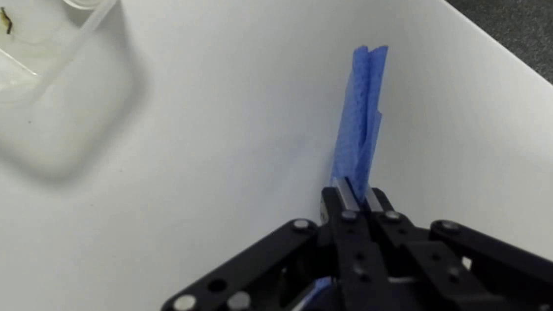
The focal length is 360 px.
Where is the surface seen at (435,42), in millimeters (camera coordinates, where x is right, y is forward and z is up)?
(129, 289, 92)

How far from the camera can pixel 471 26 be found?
0.289 m

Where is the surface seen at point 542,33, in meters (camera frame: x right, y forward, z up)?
(0.947, 1.252, 0.433)

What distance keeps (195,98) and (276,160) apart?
0.261ft

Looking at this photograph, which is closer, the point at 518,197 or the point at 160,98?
the point at 160,98

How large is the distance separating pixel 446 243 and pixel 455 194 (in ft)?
0.807

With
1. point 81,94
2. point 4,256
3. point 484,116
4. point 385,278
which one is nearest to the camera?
point 385,278

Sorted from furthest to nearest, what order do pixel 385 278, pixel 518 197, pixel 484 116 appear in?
pixel 518 197, pixel 484 116, pixel 385 278

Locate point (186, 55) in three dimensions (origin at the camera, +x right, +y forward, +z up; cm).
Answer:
(-6.4, 26.3, 7.2)

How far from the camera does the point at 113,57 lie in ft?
0.838

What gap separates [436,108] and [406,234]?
22.1cm

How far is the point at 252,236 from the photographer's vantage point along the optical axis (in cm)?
31.3

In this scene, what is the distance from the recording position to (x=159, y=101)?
26.9 centimetres

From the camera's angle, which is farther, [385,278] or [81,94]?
[81,94]

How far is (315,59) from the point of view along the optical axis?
27.8 cm

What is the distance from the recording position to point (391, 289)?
87mm

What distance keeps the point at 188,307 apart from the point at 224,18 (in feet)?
0.720

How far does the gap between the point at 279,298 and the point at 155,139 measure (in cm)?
19.4

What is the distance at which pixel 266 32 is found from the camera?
0.267m

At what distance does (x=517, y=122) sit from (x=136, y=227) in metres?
0.347

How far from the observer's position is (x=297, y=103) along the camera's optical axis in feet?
0.937

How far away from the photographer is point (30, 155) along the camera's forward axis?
26.6 centimetres

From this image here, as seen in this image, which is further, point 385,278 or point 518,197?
point 518,197
